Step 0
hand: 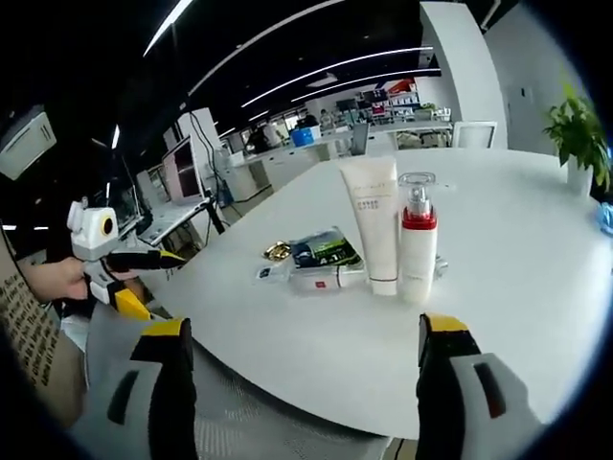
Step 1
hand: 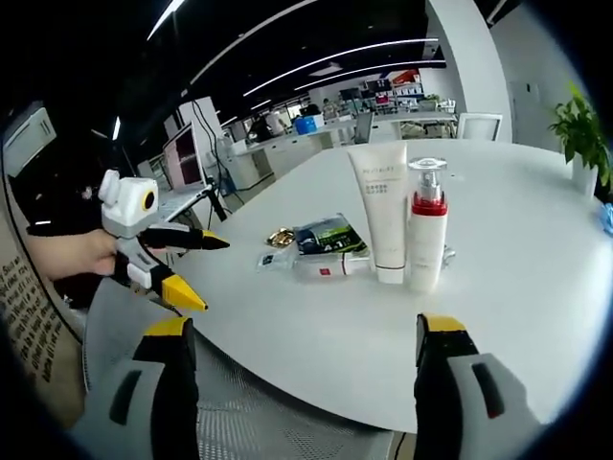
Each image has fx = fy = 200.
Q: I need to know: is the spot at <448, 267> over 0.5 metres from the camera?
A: no
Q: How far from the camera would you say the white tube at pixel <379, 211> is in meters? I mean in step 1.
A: Around 0.21 metres.
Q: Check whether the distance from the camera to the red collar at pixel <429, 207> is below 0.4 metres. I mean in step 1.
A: yes
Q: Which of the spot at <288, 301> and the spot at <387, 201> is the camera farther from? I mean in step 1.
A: Probably the spot at <288, 301>.
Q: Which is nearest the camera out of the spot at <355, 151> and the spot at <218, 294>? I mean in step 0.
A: The spot at <218, 294> is closer.
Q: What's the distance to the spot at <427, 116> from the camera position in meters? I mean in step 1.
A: 1.88 metres.
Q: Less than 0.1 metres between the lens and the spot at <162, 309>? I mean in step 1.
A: no
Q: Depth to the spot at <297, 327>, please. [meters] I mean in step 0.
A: It's about 0.26 metres away.
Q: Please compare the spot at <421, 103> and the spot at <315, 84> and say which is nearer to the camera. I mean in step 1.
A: Pretty sure it's the spot at <421, 103>.
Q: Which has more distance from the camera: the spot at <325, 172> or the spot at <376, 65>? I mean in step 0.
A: The farther one is the spot at <376, 65>.
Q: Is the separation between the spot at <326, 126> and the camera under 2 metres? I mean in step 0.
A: no
